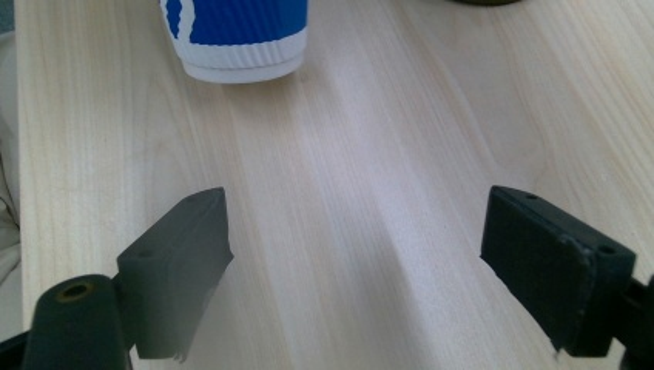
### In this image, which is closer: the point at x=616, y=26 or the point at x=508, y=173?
The point at x=508, y=173.

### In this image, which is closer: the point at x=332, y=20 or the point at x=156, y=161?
The point at x=156, y=161.

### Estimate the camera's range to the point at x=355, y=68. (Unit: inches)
About 7.3 inches.

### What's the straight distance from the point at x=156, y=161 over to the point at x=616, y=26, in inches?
About 10.5 inches.

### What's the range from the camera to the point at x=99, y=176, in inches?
About 6.5 inches.

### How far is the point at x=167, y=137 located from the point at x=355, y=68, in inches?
About 4.2 inches.

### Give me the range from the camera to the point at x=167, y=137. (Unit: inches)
About 6.7 inches.

